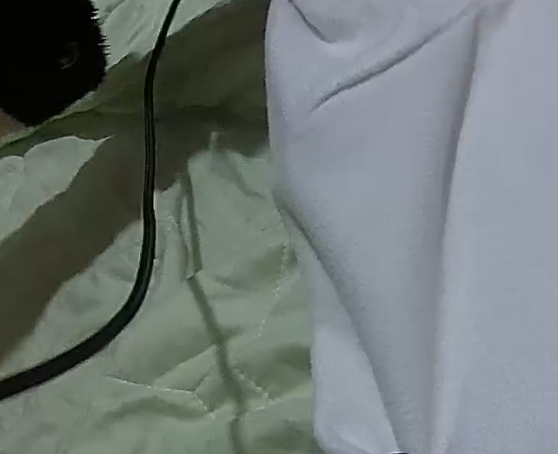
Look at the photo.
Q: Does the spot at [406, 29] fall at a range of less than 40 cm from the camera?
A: yes
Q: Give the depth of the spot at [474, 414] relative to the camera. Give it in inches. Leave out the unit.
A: 5.5
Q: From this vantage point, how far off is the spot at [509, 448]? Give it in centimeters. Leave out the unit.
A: 13.0
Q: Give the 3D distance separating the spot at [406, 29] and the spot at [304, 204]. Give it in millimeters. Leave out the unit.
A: 89
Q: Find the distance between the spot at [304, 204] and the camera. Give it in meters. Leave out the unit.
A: 0.200
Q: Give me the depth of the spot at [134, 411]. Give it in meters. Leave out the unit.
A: 0.224
